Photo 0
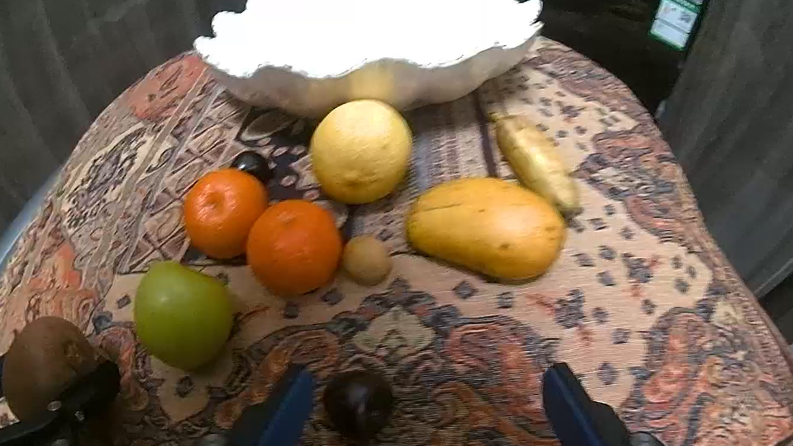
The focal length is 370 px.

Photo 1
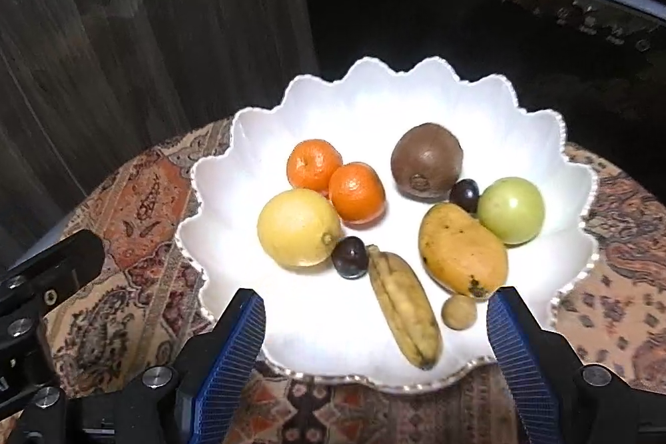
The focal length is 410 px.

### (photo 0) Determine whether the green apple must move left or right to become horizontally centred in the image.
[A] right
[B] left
[A]

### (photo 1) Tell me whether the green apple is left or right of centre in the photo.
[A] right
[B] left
[A]

